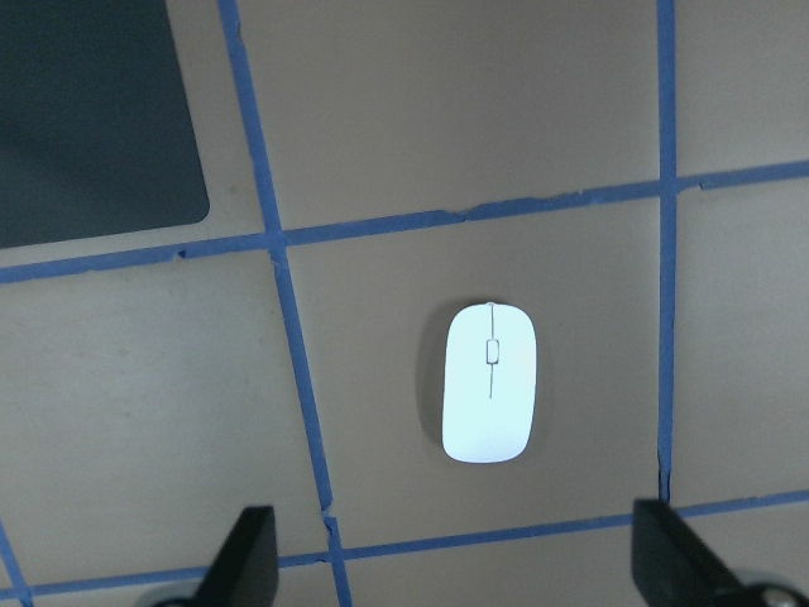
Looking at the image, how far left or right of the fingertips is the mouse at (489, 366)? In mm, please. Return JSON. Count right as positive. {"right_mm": 41}
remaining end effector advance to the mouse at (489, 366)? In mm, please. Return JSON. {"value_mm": 224}
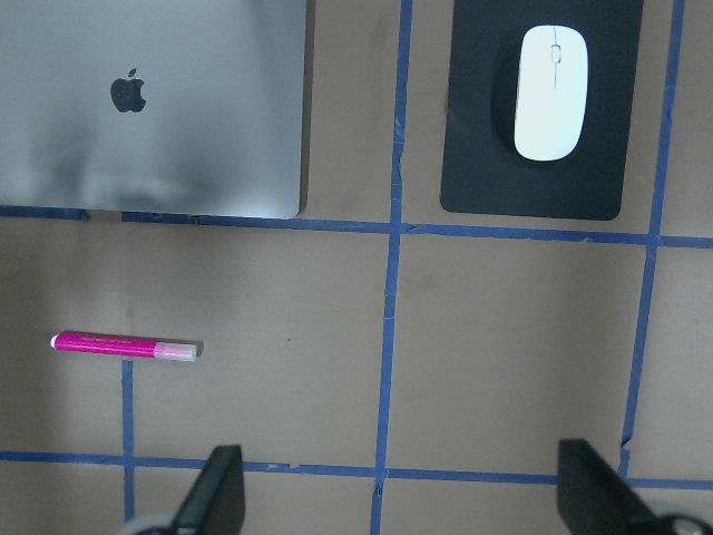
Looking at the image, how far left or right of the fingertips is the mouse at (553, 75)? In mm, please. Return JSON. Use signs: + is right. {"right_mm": 151}
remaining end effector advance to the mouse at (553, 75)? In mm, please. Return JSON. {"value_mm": 300}
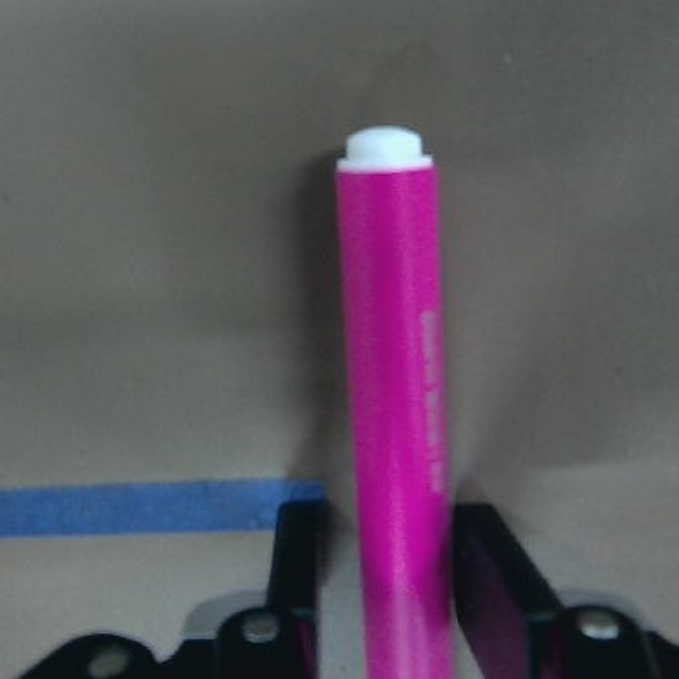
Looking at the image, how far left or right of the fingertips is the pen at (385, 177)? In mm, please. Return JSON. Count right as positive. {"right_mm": -3}
